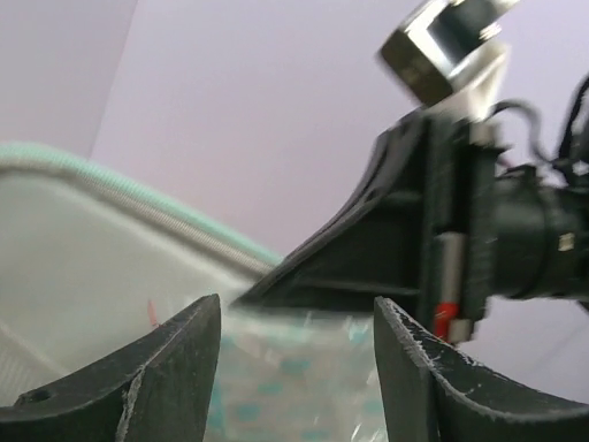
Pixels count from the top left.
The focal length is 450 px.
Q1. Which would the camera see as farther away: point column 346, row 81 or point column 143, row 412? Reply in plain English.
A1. Of point column 346, row 81 and point column 143, row 412, the one farther from the camera is point column 346, row 81.

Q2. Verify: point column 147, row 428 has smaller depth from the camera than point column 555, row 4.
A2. Yes.

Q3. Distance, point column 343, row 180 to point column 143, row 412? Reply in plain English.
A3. From point column 343, row 180 to point column 143, row 412 it is 62.7cm.

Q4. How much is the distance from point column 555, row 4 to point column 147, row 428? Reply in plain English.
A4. The direct distance between point column 555, row 4 and point column 147, row 428 works out to 68.5cm.

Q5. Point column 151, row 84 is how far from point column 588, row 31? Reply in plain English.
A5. A straight line from point column 588, row 31 to point column 151, row 84 would be 64.5cm long.

